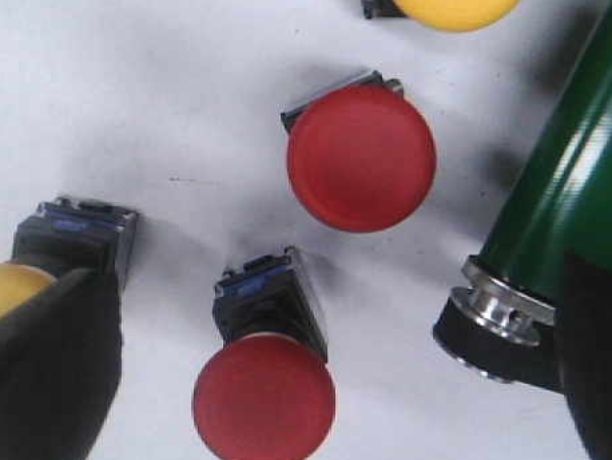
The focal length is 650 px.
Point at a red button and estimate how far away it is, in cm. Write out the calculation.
Position in the image: (263, 393)
Edge pixels: (194, 403), (334, 403)
Size in pixels = 334 - 194 = 140 px
Actual size ≈ 3.7 cm
Depth = focal length · actual size / size in pixels = 650 · 3.7 / 140 = 17.2 cm
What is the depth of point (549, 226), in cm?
17.5
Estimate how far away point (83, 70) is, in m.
0.23
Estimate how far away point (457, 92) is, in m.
0.24
